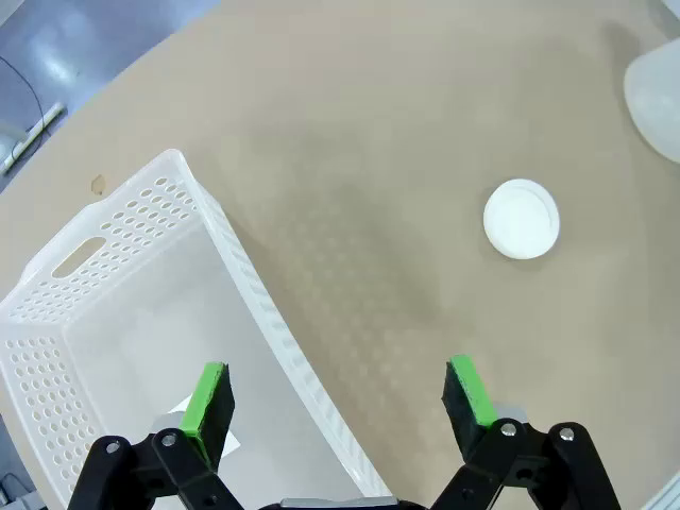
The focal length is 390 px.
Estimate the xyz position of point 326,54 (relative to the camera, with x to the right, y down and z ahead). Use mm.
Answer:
(-9, -165, 277)

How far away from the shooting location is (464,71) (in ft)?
0.86

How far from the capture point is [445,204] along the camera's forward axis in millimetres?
253

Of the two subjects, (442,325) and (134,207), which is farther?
(442,325)

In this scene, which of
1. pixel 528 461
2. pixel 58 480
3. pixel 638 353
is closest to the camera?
pixel 528 461

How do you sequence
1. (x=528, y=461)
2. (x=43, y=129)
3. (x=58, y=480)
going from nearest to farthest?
(x=528, y=461)
(x=58, y=480)
(x=43, y=129)

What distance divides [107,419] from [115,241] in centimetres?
14.9

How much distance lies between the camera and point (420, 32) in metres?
0.27

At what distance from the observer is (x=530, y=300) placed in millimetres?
239

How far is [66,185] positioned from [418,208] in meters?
0.31

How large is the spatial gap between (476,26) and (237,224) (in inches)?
10.04

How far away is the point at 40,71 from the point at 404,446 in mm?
2184

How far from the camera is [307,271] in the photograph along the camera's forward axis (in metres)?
0.26

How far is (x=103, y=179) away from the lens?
0.937 feet

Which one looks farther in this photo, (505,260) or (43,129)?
(43,129)

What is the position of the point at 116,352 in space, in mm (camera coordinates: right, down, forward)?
(-174, 71, 262)

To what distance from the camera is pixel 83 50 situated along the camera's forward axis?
1309 mm

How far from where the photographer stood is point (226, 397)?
0.13 m

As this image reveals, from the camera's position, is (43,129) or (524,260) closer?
(524,260)

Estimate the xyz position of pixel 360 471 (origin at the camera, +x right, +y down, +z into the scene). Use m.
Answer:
(0.014, 0.129, 0.213)

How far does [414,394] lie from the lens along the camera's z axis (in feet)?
0.79

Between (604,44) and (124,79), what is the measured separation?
453 millimetres

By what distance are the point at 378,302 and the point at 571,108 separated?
0.713ft
